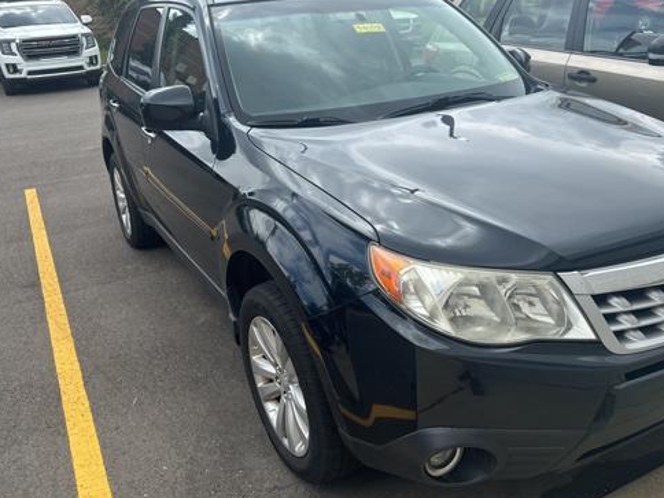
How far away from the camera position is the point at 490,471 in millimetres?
2155

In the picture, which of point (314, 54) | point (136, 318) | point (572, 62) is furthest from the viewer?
point (572, 62)

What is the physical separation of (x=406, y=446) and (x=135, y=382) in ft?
6.36

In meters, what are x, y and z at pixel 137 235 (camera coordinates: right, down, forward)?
(-1.41, -0.10, 5.29)

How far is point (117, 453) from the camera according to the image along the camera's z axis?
10.2 feet

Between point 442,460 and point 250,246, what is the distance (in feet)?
3.38

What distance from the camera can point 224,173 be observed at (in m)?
3.02

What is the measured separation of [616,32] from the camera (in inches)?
200

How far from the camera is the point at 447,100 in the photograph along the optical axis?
332 cm

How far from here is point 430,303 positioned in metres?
2.07

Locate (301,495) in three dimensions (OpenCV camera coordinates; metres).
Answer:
(-0.12, 0.93, 2.77)

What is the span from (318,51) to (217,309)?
1.75m

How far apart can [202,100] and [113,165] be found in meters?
2.43

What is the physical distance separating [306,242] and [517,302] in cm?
72

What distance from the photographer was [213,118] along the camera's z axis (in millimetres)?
3150

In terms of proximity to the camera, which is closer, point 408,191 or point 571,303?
point 571,303

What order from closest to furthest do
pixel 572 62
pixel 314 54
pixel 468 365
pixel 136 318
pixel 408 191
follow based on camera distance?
1. pixel 468 365
2. pixel 408 191
3. pixel 314 54
4. pixel 136 318
5. pixel 572 62

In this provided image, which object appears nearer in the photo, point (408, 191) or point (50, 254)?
point (408, 191)

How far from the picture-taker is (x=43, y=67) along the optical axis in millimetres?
14423

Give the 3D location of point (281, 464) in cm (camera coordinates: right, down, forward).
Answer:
(-20, 87, 296)

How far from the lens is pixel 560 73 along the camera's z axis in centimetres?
533

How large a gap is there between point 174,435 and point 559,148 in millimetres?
2002

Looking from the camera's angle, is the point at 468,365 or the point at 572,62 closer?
the point at 468,365
